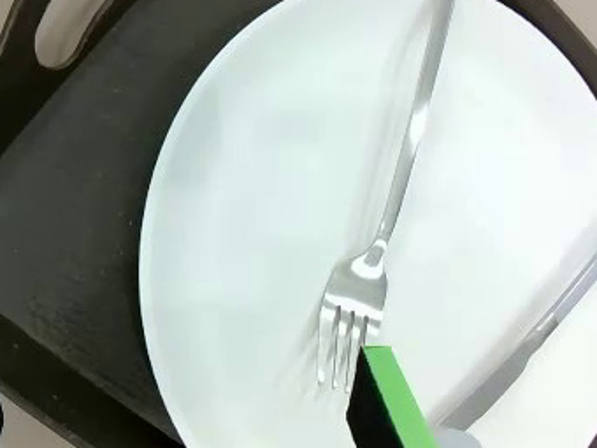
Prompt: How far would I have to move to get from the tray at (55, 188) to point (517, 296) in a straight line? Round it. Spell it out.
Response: Twenty-one centimetres

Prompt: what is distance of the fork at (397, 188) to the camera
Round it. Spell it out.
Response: Twenty-six centimetres

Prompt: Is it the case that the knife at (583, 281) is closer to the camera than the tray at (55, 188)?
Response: No

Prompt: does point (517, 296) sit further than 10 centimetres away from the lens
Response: Yes

